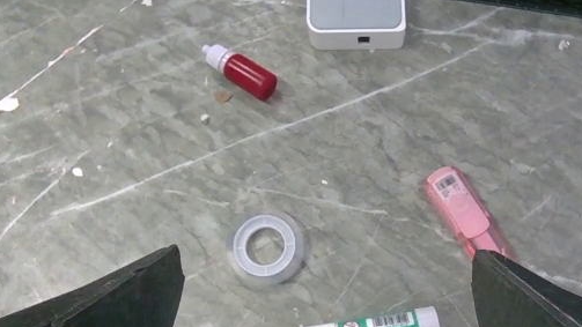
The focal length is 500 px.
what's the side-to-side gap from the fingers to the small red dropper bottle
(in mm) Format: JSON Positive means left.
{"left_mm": 64}
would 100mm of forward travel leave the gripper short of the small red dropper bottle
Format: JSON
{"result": true}
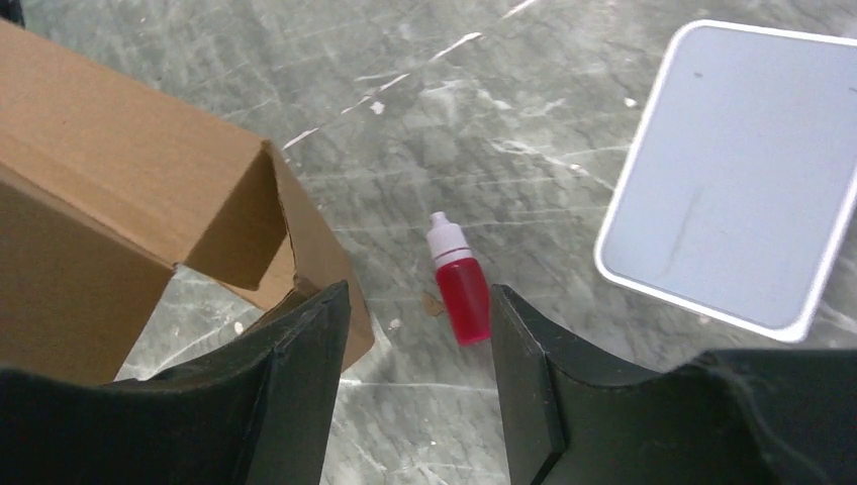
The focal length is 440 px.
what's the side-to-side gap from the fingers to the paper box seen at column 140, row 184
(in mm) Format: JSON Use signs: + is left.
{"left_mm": 89}
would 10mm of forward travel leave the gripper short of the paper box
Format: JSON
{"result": true}
